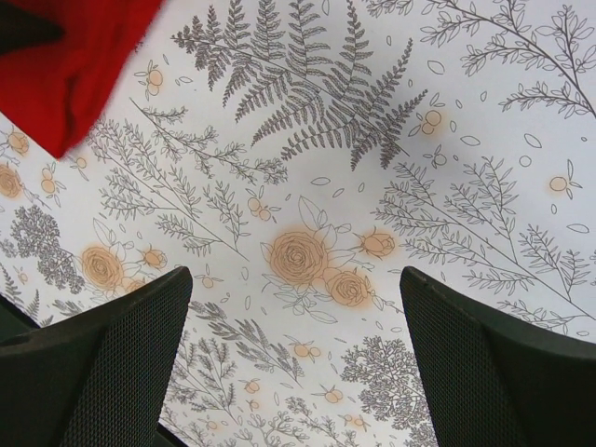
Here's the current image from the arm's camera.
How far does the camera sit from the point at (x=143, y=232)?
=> 28.2 centimeters.
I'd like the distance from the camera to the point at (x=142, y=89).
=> 24.5 centimeters.
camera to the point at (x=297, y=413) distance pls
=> 30.4 centimeters.
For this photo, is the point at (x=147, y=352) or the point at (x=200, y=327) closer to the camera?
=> The point at (x=147, y=352).
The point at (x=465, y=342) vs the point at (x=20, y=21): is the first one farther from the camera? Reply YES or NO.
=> NO.
